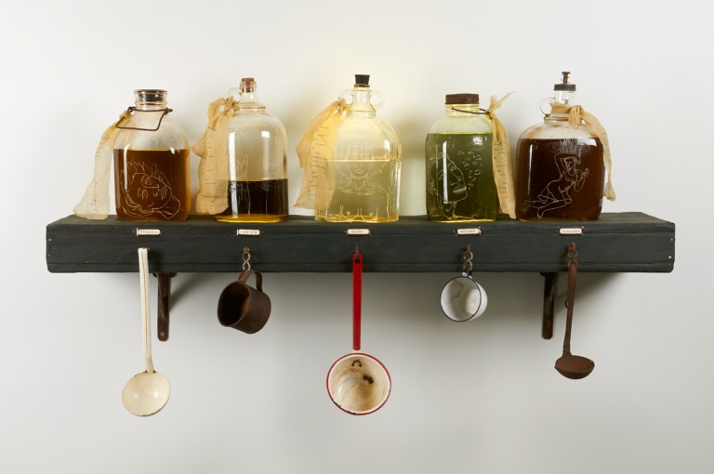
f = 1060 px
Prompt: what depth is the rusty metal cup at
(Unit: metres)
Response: About 2.13m.

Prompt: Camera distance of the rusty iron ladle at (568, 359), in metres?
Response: The camera is 2.16m from the rusty iron ladle at (568, 359).

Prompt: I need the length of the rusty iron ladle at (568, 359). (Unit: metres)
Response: That's around 0.28m.

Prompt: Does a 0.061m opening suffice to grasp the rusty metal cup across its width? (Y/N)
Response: N

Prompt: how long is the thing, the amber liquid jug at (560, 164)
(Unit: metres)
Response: It measures roughly 0.29m.

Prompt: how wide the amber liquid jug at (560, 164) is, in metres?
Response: roughly 0.17m

